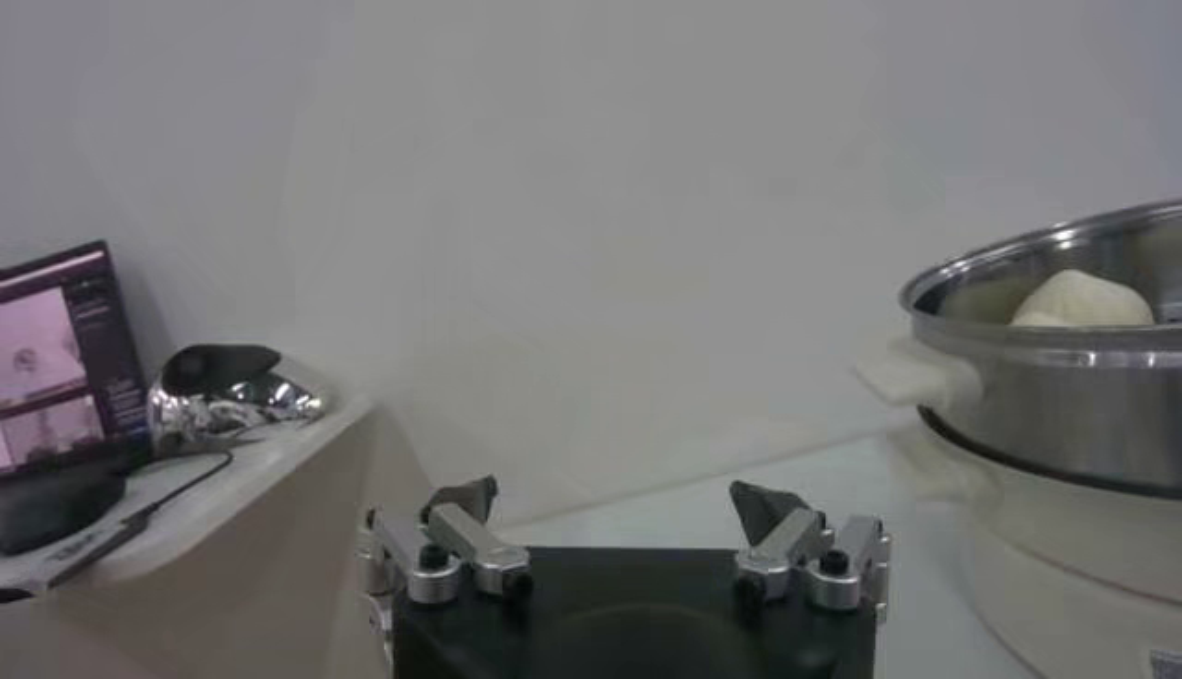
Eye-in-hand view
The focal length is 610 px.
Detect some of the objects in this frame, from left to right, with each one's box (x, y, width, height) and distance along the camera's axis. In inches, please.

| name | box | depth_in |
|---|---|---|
| laptop | [0, 242, 150, 312] | 27.4 |
| shiny silver helmet | [148, 345, 181, 105] | 25.1 |
| white electric steamer pot | [857, 201, 325, 478] | 10.8 |
| white steamed bun | [1010, 269, 144, 58] | 15.4 |

